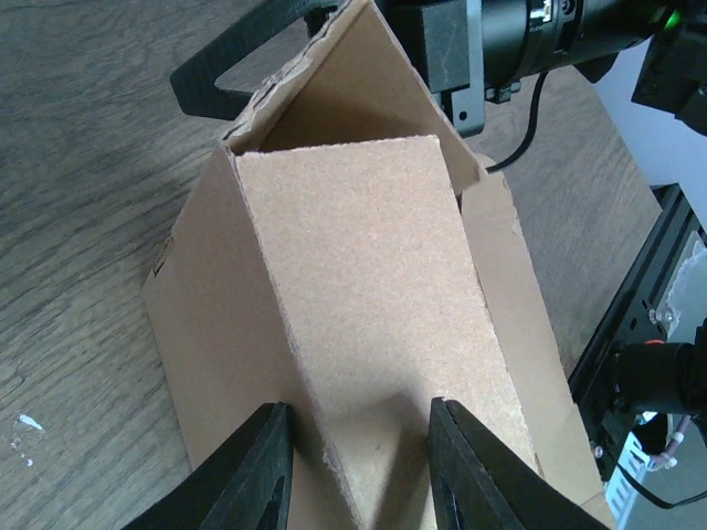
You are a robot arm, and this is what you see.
> farther from camera: point (x=239, y=240) or point (x=104, y=506)?
point (x=104, y=506)
> Quick one: depth of point (x=293, y=199), in cm? Digits only.
9.0
> What's the depth to point (x=361, y=292), in cm? Digits only.
9.5
> distance from camera to point (x=666, y=31), in cm? Digits only.
16.7
> What's the depth to point (x=361, y=57), in cm? Digits only.
10.7
> Find the distance between point (x=289, y=228) and the camera. Measure in cm. Digits only.
8.8
